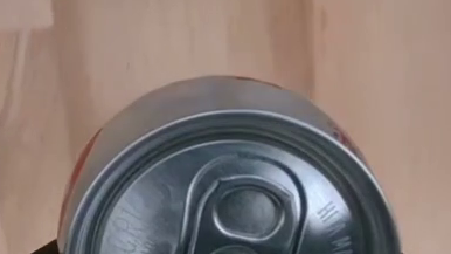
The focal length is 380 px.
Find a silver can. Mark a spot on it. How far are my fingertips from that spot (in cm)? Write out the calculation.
Where the fingertips would meet: pixel (212, 236), depth: about 10.9 cm
Silver can: pixel (229, 233), depth: about 7.2 cm
Ahead = object depth - fingertip depth = 7.2 - 10.9 = -3.7 cm
Right of the fingertips: about 0.0 cm
Down from the fingertips: about -0.7 cm
Total distance = sqrt(ahead^2 + right^2 + down^2) = sqrt((-3.7)^2 + 0.0^2 + (-0.7)^2) = 3.8 cm
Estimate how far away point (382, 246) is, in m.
0.071
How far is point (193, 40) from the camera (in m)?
0.209
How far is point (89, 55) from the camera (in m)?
0.208
